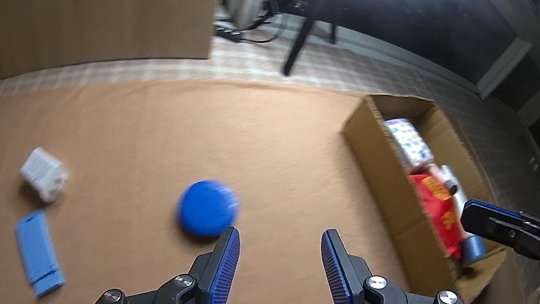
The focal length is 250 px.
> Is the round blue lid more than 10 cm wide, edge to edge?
No
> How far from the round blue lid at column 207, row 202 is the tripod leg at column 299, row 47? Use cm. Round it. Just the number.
25
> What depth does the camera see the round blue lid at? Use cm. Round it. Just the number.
20
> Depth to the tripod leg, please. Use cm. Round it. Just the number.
32
